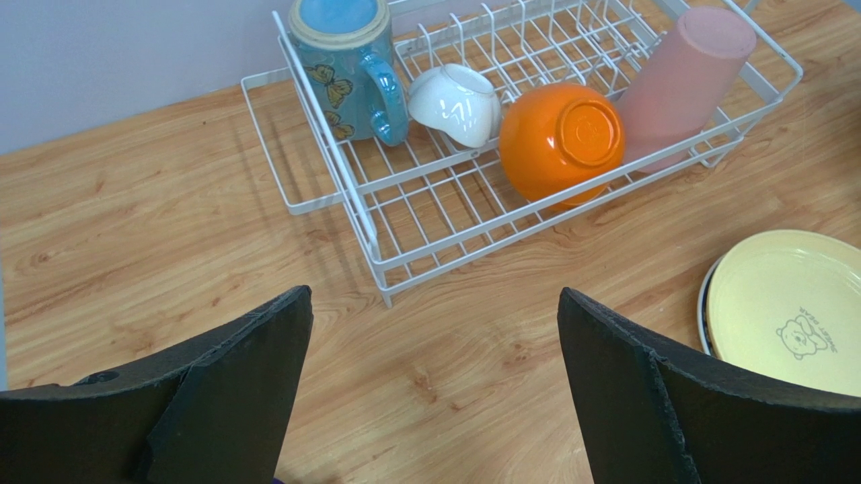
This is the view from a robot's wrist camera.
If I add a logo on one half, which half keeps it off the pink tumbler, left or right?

left

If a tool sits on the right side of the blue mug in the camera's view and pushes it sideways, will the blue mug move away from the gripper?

yes

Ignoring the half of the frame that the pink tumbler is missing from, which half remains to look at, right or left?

right

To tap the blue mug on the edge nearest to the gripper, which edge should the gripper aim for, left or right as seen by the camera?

right

